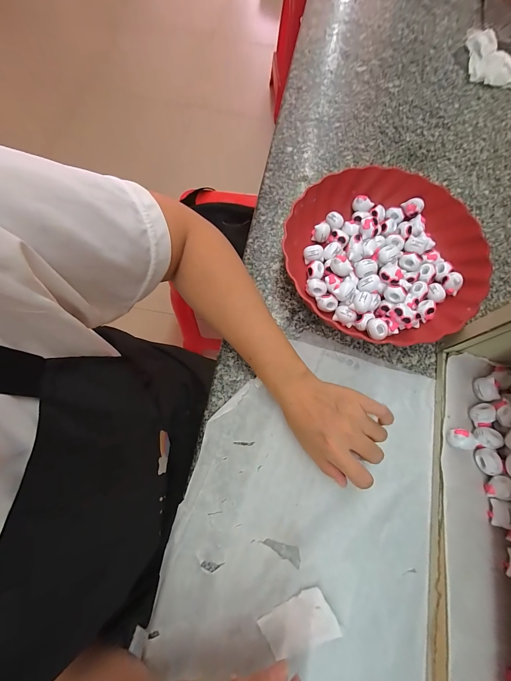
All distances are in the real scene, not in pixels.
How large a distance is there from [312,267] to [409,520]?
302 mm

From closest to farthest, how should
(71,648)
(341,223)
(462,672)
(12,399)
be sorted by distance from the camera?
(12,399), (71,648), (462,672), (341,223)

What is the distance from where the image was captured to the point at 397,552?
0.257 metres

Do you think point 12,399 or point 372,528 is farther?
point 372,528

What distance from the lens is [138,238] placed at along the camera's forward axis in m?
0.218

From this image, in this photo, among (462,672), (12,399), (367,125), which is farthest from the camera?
(367,125)

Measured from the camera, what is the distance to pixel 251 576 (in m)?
0.252

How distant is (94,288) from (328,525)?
0.999 ft

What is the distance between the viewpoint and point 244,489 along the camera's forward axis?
279mm

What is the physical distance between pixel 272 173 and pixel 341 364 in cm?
31.7

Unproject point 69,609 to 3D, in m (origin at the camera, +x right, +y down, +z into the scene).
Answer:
(-0.137, 0.201, 0.195)

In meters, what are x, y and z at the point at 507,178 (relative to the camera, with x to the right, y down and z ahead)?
(0.399, -0.254, 0.431)

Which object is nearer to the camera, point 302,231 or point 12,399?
point 12,399

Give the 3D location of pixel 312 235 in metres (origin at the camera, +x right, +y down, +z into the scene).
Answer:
(0.080, -0.143, 0.381)

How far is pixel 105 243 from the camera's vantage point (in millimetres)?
193

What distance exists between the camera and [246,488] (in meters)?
0.280

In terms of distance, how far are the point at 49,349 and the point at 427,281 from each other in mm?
400

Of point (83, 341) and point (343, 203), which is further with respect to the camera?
point (343, 203)

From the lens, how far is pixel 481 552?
0.247 metres

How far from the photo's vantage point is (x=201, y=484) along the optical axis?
0.927 ft

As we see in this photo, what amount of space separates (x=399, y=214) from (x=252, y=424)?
1.130 ft

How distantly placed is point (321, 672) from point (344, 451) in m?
0.201

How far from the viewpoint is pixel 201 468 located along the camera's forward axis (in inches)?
11.32
